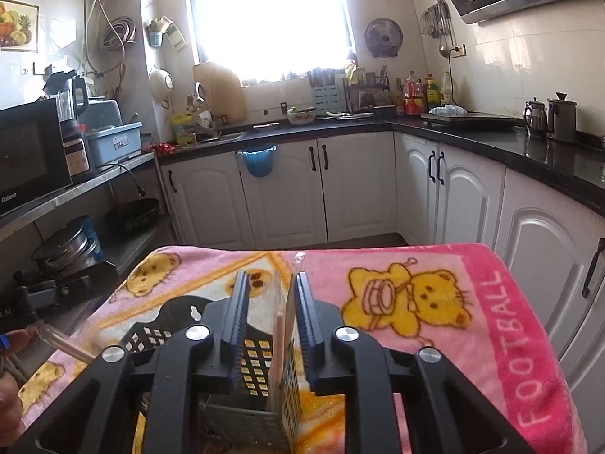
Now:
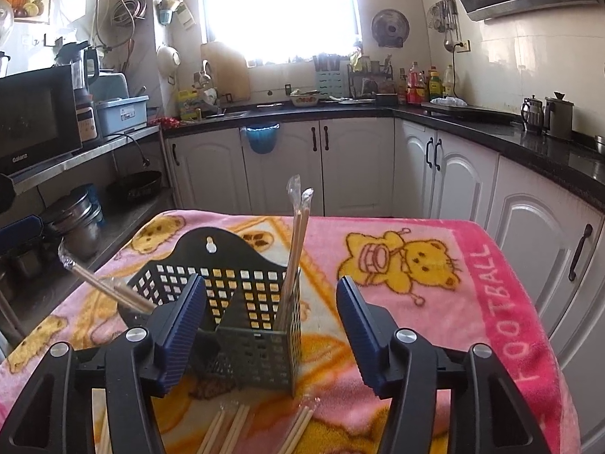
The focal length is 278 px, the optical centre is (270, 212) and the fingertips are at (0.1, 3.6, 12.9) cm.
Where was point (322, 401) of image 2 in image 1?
out of view
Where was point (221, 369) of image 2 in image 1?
[216, 431]
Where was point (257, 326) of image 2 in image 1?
[252, 386]
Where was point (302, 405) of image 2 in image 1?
out of view
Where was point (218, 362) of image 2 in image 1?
[213, 424]
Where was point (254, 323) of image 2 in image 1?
[250, 384]
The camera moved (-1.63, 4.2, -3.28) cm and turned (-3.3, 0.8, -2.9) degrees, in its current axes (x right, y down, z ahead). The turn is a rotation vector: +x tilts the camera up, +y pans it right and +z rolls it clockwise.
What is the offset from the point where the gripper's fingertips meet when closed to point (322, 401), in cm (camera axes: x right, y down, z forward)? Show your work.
Same point in image 1: out of view, so can't triangulate
Estimated depth ≈ 23.1 cm
Right of the camera ≈ 5.2 cm
Down from the camera ≈ 19.2 cm
From the fingertips = (right, down, depth) - fingertips = (5.2, 19.2, 23.1) - (0.1, 3.6, 12.9) = (5.1, 15.6, 10.2) cm
If I closed now, would that point be between the fingertips? no
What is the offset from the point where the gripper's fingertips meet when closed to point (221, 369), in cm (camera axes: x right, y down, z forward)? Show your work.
Same point in image 1: (216, 431)
Lens distortion: too large to triangulate
Estimated depth ≈ 25.3 cm
Right of the camera ≈ -5.2 cm
Down from the camera ≈ 16.4 cm
From the fingertips = (right, down, depth) - fingertips = (-5.2, 16.4, 25.3) - (0.1, 3.6, 12.9) = (-5.3, 12.8, 12.4) cm
If I closed now, would that point be between the fingertips? no
